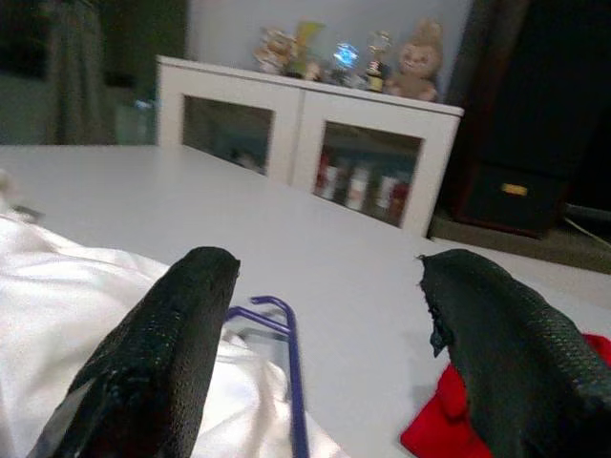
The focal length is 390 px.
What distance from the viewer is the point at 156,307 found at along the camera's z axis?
0.071 metres

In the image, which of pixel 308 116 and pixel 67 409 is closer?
pixel 67 409

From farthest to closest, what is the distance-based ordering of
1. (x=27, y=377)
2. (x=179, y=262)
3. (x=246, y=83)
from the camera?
(x=246, y=83) → (x=27, y=377) → (x=179, y=262)

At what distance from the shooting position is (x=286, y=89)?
98.3 centimetres

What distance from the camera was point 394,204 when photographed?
43.34 inches

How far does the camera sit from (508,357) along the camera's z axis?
6.9 centimetres

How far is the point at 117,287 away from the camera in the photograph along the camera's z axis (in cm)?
19.2

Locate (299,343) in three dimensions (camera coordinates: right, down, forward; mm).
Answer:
(-4, 88, 282)

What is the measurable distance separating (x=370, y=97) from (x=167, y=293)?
957mm

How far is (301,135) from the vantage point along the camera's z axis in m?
1.014

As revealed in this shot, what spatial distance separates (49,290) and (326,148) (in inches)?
36.94

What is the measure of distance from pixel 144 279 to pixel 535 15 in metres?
1.042

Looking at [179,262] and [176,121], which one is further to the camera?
[176,121]

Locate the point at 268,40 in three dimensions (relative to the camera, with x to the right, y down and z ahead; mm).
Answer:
(-119, -609, 1287)

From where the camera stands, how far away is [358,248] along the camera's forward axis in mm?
484

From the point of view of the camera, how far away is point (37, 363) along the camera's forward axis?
14.0cm

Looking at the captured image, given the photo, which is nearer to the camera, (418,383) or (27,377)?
(27,377)

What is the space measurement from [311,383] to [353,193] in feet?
2.976

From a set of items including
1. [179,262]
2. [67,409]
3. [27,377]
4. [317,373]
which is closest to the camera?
[67,409]

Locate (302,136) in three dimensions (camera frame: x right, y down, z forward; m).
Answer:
(-0.006, -0.226, 1.016)

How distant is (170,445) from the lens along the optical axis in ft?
0.214

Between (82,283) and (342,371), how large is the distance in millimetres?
169

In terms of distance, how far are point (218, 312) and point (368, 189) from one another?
1.052 m
